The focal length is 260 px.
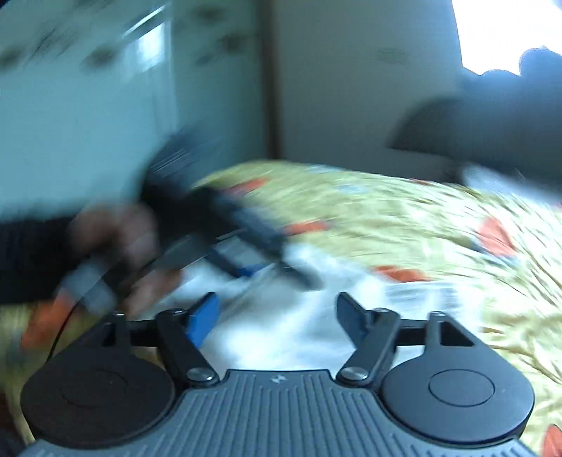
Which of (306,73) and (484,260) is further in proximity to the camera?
(306,73)

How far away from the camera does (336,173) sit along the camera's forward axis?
0.72 m

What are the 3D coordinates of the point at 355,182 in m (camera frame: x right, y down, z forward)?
(0.194, -0.142, 0.649)

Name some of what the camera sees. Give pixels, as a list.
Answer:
- towel (281, 345)
- bright window (509, 31)

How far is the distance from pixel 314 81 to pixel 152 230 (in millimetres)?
1488

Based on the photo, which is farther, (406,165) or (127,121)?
(406,165)

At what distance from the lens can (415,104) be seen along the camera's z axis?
1.10m

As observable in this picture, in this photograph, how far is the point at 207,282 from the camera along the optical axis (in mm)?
282

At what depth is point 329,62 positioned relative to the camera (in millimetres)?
1237

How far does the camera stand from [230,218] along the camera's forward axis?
0.19 meters

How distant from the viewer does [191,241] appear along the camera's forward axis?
0.666 feet

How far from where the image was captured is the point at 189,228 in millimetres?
197

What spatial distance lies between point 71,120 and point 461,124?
5.431 ft

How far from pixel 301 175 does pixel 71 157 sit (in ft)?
2.53

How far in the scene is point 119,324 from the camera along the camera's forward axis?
7.6 cm

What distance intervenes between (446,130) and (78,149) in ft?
5.21

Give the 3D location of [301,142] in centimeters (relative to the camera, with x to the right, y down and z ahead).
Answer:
(13.4, -58.6, 155.1)

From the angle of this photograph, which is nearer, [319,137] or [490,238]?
[490,238]
